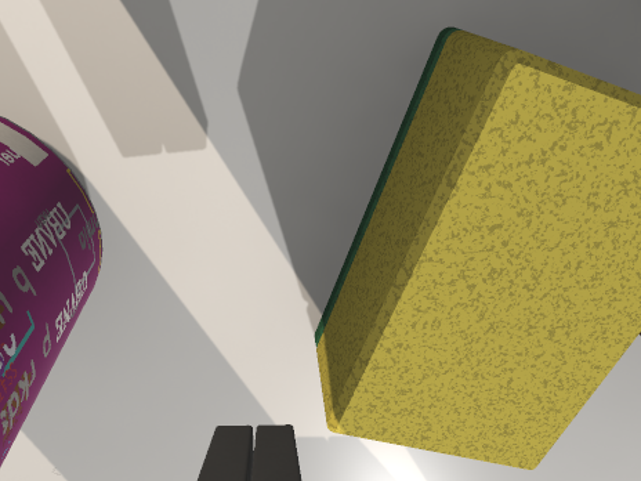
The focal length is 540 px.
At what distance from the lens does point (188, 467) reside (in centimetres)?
18.5

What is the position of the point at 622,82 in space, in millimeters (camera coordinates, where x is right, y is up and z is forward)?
(74, 39, 138)

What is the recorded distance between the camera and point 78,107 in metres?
0.128

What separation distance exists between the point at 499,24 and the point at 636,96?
41 mm

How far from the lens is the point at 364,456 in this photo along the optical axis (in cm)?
19.0

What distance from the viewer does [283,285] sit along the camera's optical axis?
155mm

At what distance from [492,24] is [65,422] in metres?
0.170

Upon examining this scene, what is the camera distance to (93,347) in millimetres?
158

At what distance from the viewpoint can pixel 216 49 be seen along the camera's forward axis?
0.411 feet

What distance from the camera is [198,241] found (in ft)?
0.480

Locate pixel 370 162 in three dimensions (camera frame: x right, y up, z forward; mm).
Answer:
(13, 20, 141)

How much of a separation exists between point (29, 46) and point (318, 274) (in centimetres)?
9.0

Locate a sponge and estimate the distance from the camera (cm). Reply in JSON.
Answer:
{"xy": [514, 252], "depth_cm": 11.0}

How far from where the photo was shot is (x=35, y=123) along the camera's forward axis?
0.128m
